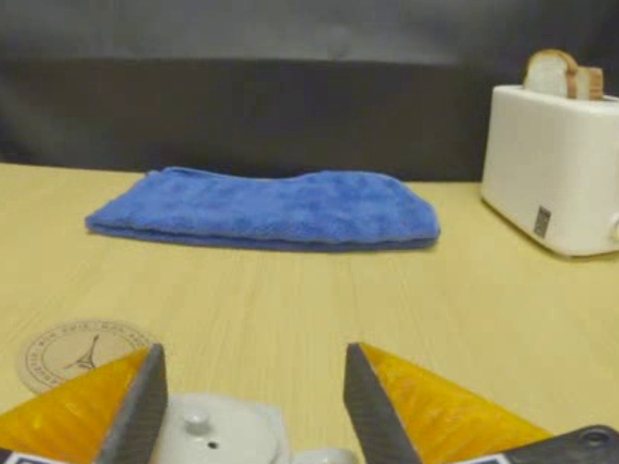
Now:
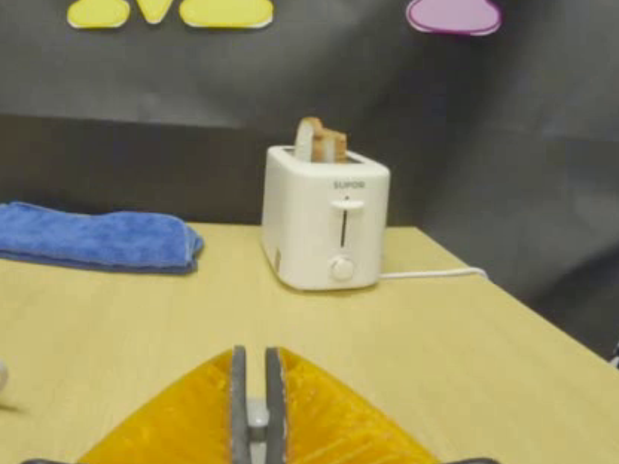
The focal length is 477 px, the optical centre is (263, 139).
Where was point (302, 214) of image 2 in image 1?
[585, 162]
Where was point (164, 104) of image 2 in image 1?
[362, 40]
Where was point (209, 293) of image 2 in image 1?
[470, 270]
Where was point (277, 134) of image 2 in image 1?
[500, 72]
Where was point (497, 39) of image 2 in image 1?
out of view
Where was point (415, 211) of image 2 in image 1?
out of view
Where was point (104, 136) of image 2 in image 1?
[287, 80]
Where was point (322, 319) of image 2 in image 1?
[616, 289]
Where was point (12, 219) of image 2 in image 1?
[178, 190]
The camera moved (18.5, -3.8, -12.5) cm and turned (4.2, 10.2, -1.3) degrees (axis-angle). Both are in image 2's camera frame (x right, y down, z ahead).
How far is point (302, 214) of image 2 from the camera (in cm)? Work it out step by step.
In image 1: (585, 162)
Lens distortion: too large to triangulate
Depth by eye ≈ 53.8 cm
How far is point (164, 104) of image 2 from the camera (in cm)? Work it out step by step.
In image 1: (362, 40)
Lens distortion: too large to triangulate
Depth by eye ≈ 76.7 cm
